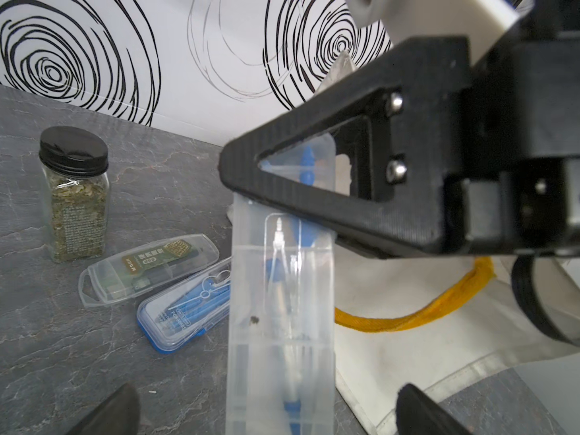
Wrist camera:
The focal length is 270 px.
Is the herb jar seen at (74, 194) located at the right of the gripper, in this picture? No.
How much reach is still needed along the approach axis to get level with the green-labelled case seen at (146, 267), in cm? Approximately 15.7 centimeters.
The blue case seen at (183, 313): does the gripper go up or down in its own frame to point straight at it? Down.
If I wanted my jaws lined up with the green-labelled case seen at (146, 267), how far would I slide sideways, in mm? 119 millimeters left.
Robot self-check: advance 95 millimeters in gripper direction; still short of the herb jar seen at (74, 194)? Yes.
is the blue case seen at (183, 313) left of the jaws Yes.
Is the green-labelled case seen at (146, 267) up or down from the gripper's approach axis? Down.
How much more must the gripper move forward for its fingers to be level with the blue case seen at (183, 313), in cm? Approximately 13.0 centimeters.
